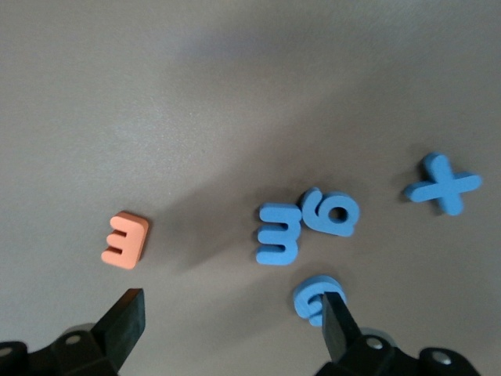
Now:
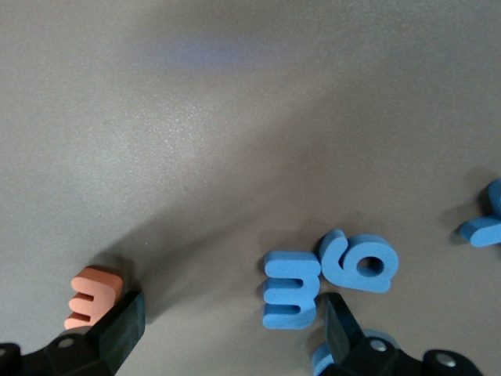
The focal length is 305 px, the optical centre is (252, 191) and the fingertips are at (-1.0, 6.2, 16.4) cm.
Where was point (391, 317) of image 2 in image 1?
[354, 259]
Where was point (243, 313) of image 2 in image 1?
[241, 253]
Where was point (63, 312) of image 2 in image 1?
[99, 247]
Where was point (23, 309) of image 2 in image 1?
[67, 246]
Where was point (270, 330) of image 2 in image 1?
[262, 266]
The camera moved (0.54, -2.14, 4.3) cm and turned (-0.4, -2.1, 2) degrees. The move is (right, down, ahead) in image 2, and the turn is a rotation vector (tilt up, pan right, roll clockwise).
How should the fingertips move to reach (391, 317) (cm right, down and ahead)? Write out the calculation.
Match in image 1: (354, 259)
Lens distortion: small
Without the rotation = (354, 259) rotated by (0.4, 2.1, -2) degrees = (369, 254)
Parallax in y = 254 - 317 = -63 px
Pixels from centre = 254 - 191 = 63 px
Depth = (focal length · move down - pixels from centre · move ahead) / parallax = (305 · (-2.14) - 63 · 4.3) / (-63) = (-652.7 - 270.9) / (-63) = -923.6 / (-63) = 14.7 cm
Right of the camera = (x - centre x) · depth / focal length = (391 - 252) · 14.7 / 305 = 6.7 cm
Down from the camera = (y - centre y) · depth / focal length = (317 - 191) · 14.7 / 305 = 6.1 cm
Offset = (right, down, depth) - fingertips = (6.7, 6.1, 14.7) - (-1.0, 6.2, 16.4) = (7.7, -0.1, -1.7) cm
Between the fingers? no
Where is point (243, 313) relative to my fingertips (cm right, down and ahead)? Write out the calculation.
Match in image 1: (241, 253)
Lens distortion: small
Without the rotation = (241, 253) rotated by (0.4, 2.1, -2) degrees = (254, 251)
Parallax in y = 251 - 313 = -62 px
Pixels from centre = 251 - 191 = 60 px
Depth = (focal length · move down - pixels from centre · move ahead) / parallax = (305 · (-2.14) - 60 · 4.3) / (-62) = (-652.7 - 258) / (-62) = -910.7 / (-62) = 14.7 cm
Right of the camera = (x - centre x) · depth / focal length = (243 - 252) · 14.7 / 305 = -0.4 cm
Down from the camera = (y - centre y) · depth / focal length = (313 - 191) · 14.7 / 305 = 5.9 cm
Offset = (right, down, depth) - fingertips = (-0.4, 5.9, 14.7) - (-1.0, 6.2, 16.4) = (0.6, -0.3, -1.7) cm
Between the fingers? yes
